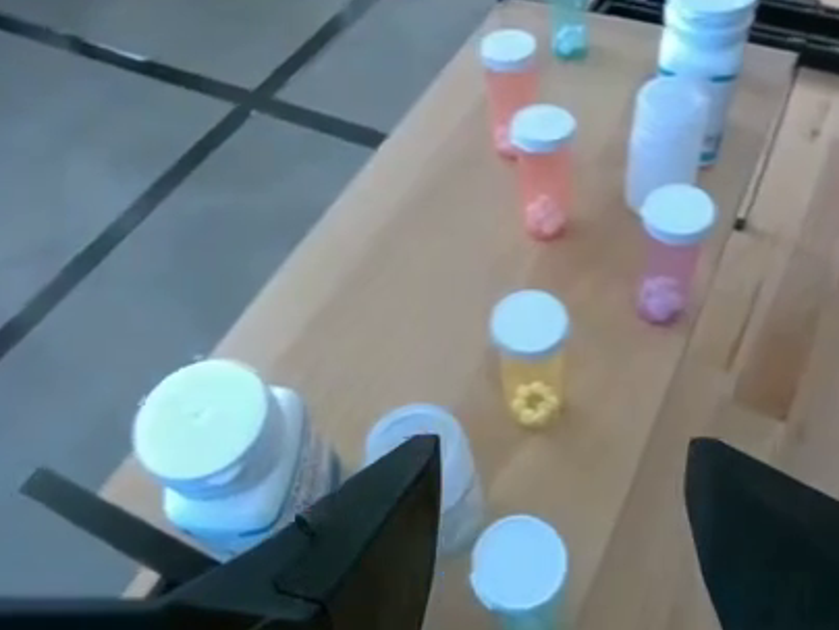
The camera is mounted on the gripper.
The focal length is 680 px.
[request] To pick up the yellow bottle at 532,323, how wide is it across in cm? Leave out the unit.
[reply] 2.2
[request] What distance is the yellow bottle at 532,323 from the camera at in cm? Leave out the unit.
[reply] 23.1
